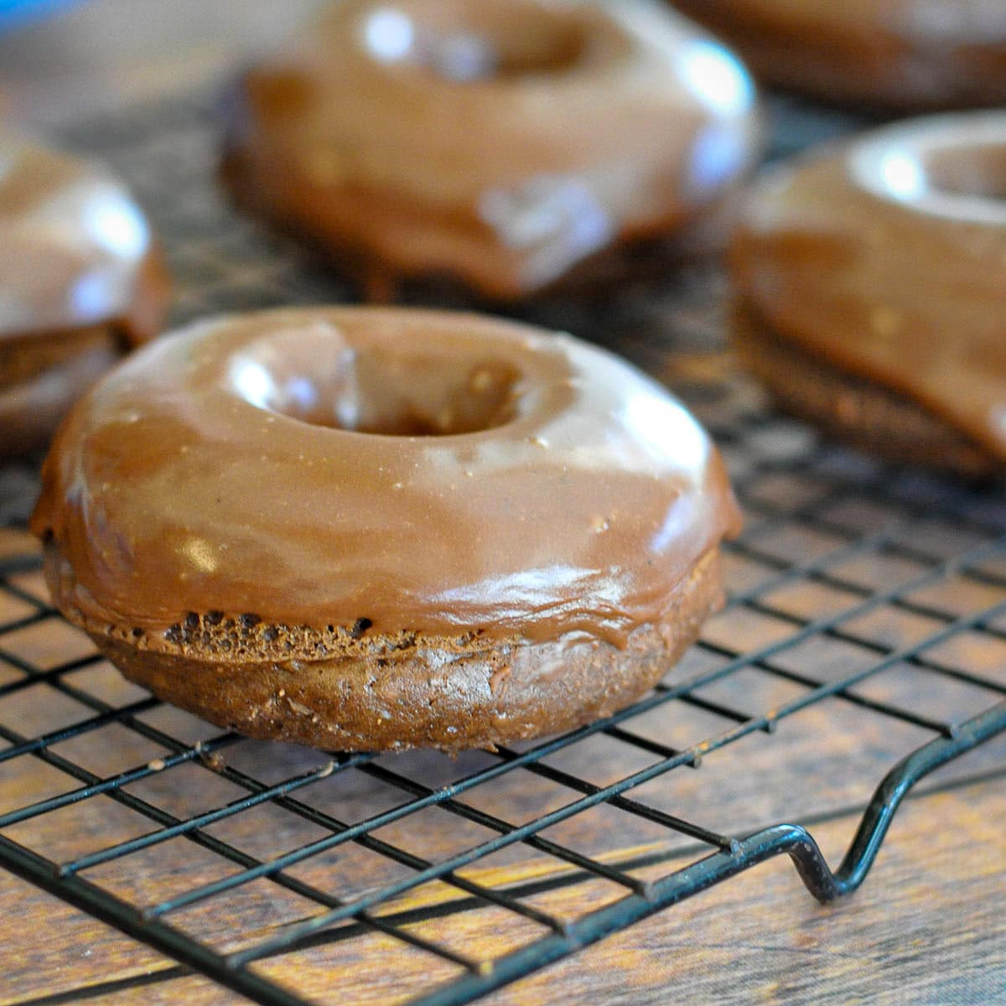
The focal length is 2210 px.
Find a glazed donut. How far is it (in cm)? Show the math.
Position in the image: (383, 524)
Edges: (36, 509), (730, 529)
Apparent size = √((730 − 36)² + (529 − 509)²) = 694 px
Physical size ≈ 8.1 cm
Depth = focal length × physical size / apparent size = 2210 × 8.1 / 694 = 25.8 cm
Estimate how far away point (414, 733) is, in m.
0.256
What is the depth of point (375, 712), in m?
0.253
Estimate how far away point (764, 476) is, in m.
0.360
